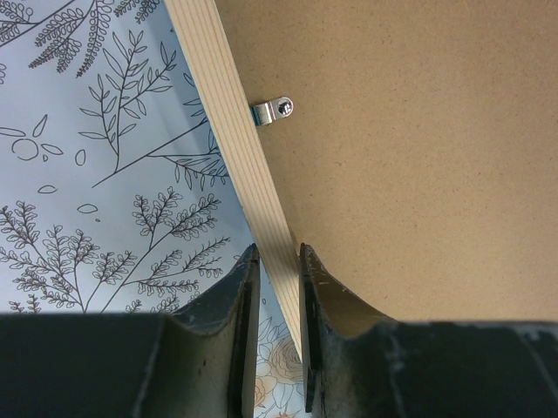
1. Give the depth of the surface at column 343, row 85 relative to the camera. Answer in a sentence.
The distance from the camera to the surface at column 343, row 85 is 13.4 cm.
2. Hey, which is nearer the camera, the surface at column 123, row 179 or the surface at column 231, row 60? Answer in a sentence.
Between the surface at column 123, row 179 and the surface at column 231, row 60, the lens is nearest to the surface at column 231, row 60.
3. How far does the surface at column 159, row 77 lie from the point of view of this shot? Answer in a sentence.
Relative to the camera, the surface at column 159, row 77 sits at a depth of 12.5 cm.
